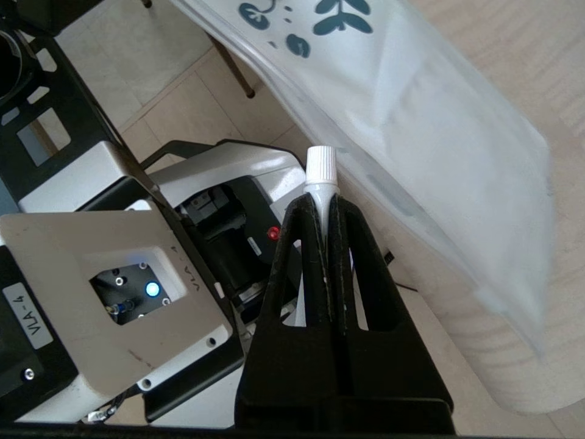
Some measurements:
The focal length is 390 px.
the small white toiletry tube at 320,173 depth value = 5.0 in
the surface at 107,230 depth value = 14.2 in
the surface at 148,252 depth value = 16.9 in
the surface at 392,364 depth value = 3.1 in
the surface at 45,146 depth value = 20.4 in
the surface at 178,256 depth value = 18.6 in
